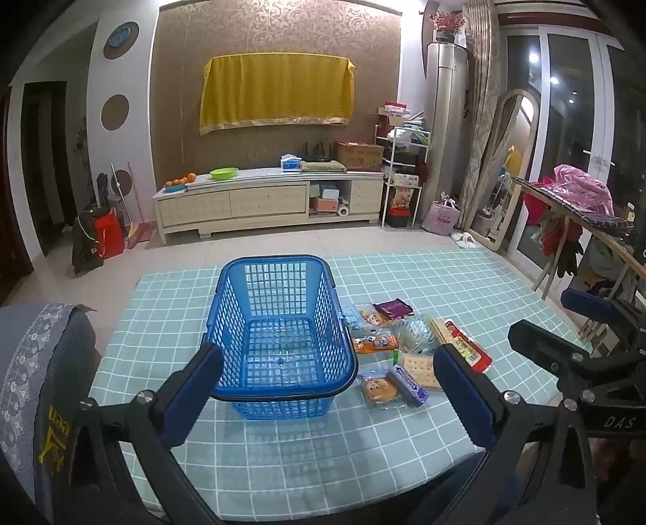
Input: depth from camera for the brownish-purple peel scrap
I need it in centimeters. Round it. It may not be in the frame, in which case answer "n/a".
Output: n/a
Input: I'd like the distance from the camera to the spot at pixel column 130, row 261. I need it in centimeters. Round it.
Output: 131 centimeters
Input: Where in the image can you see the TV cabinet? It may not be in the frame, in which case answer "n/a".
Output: column 266, row 202
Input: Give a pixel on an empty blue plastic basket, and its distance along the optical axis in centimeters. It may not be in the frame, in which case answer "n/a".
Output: column 278, row 323, 45 centimeters
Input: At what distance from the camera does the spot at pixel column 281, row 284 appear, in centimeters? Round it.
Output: 43 centimeters
